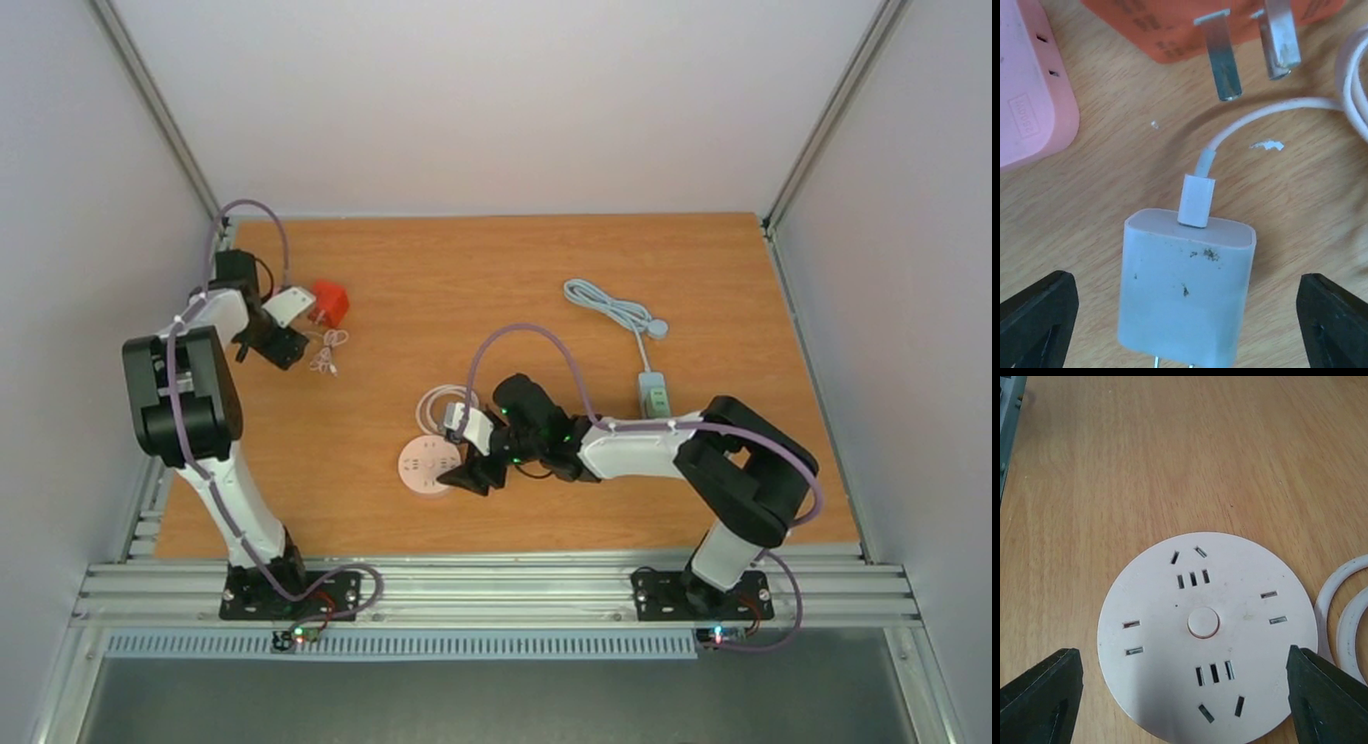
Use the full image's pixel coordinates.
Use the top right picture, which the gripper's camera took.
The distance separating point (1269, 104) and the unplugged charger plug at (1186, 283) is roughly 6.5 centimetres.
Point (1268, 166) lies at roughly 10.6 centimetres from the camera.
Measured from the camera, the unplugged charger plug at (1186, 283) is 9.0 centimetres away.
